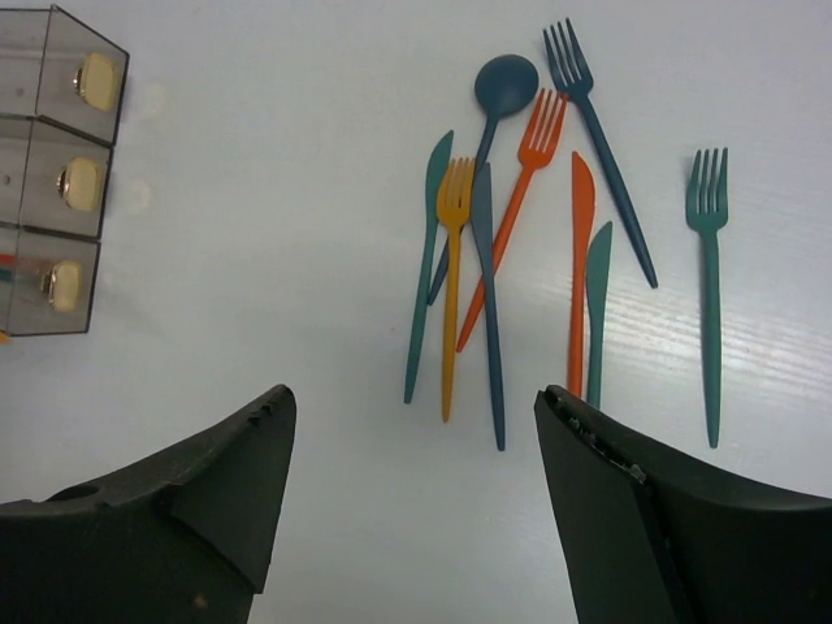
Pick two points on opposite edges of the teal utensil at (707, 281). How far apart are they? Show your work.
True span ~ 17.0 cm
Endpoints: (707, 151), (707, 433)
Span in pixels = 433 - 151 = 282 px
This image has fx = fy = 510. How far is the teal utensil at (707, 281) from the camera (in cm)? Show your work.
Distance from the camera = focal length * true span / span in pixels = 510 * 17.0 / 282 = 30.7 cm
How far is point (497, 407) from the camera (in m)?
0.335
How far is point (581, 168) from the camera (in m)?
0.326
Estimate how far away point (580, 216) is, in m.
0.325
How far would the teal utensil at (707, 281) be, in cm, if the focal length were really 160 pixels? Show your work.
Distance from the camera = focal length * true span / span in pixels = 160 * 17.0 / 282 = 9.6 cm
